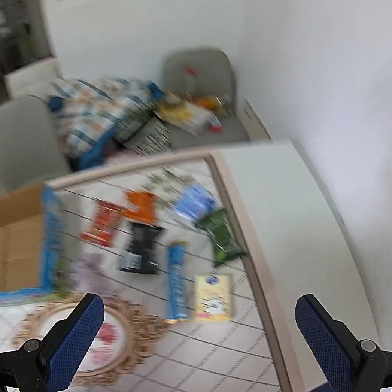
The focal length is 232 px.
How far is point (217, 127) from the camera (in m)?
1.059
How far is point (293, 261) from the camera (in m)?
0.497
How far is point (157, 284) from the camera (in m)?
0.461
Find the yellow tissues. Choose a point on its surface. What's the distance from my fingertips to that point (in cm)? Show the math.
Where the fingertips would meet: pixel (199, 292), depth ≈ 12.9 cm
Yellow tissues: pixel (213, 297), depth ≈ 41.2 cm
Forward = object depth - fingertip depth = 41.2 - 12.9 = 28.3 cm
Right of the fingertips ≈ 2.7 cm
Down from the fingertips ≈ 8.8 cm
Straight-line distance = √(forward² + right² + down²) = √(28.3² + 2.7² + 8.8²) = 29.8 cm
